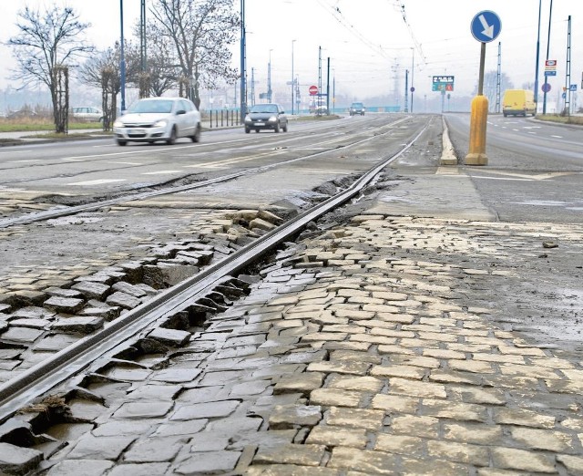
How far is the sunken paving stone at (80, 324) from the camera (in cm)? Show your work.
Edges: (51, 325), (102, 324)
True size ≈ 26.1 cm
Size in pixels = √((102 − 51)² + (325 − 324)²) = 51 px
Focal length ≈ 850 px
Depth = focal length × true size ÷ size in pixels = 850 × 26.1 ÷ 51 = 435.0 cm
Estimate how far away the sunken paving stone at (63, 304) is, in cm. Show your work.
Edges: (43, 303), (83, 307)
True size ≈ 22.4 cm
Size in pixels = √((83 − 43)² + (307 − 303)²) = 40 px
Depth = focal length × true size ÷ size in pixels = 850 × 22.4 ÷ 40 = 476.0 cm
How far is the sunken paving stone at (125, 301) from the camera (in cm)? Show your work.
Edges: (107, 296), (139, 304)
True size ≈ 19.0 cm
Size in pixels = √((139 − 107)² + (304 − 296)²) = 33 px
Depth = focal length × true size ÷ size in pixels = 850 × 19.0 ÷ 33 = 489.4 cm
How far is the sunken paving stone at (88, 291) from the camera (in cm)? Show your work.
Edges: (71, 287), (109, 292)
True size ≈ 23.5 cm
Size in pixels = √((109 − 71)² + (292 − 287)²) = 38 px
Depth = focal length × true size ÷ size in pixels = 850 × 23.5 ÷ 38 = 525.7 cm
